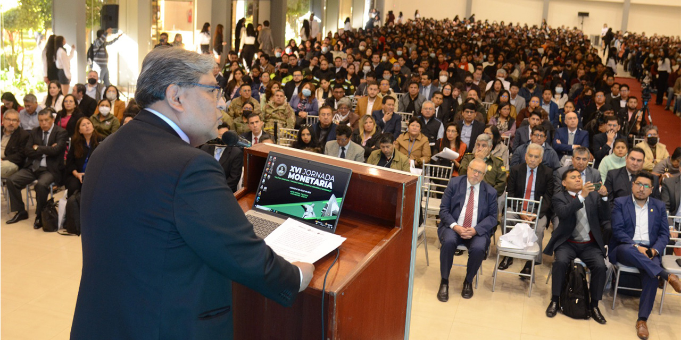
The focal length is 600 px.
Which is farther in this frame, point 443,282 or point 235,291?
point 443,282

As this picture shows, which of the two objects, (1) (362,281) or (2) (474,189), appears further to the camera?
(2) (474,189)

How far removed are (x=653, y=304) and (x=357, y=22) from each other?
95.1 ft

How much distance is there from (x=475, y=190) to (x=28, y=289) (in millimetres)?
3731

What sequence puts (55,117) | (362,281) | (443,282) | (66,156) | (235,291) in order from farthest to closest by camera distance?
(55,117)
(66,156)
(443,282)
(235,291)
(362,281)

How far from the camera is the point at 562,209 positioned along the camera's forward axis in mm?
4938

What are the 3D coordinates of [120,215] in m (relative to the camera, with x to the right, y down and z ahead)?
(-0.55, 0.11, 1.49)

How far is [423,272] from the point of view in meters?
5.41

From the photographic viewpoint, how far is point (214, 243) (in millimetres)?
1485

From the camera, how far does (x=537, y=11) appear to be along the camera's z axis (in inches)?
1399

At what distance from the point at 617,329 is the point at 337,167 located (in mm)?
3356

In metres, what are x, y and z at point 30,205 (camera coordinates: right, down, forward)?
(-3.53, 0.40, 6.77)

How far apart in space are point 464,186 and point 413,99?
15.2 ft

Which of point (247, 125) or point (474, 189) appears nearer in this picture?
point (474, 189)

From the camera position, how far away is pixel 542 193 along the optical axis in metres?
5.96

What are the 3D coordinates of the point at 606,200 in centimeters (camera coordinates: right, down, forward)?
(233, 26, 520)

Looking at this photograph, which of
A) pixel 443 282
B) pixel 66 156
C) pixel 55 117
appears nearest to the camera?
pixel 443 282

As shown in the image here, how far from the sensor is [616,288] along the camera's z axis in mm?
4816

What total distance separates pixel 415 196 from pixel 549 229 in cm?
487

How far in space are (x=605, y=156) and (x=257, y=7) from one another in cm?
1644

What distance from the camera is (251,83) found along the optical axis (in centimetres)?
1089

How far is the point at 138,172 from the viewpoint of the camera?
58.4 inches

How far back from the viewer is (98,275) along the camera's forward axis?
5.12ft
